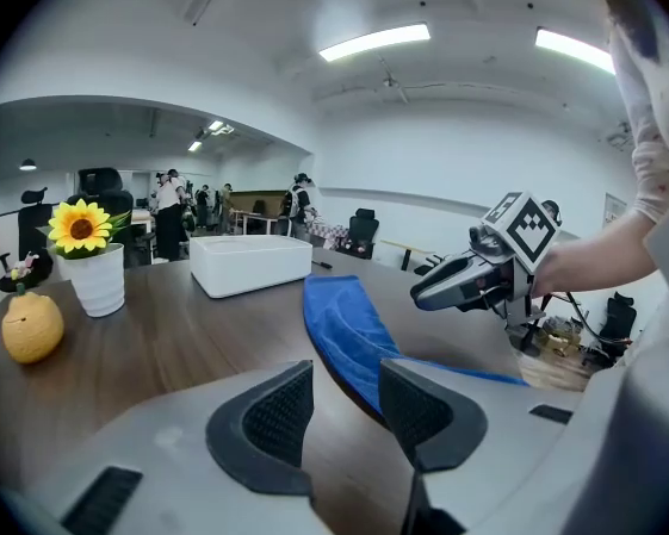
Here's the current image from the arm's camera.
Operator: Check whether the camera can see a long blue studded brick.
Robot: No
Operator: Estimate depth: the white box at 249,262.
Robot: 0.332 metres
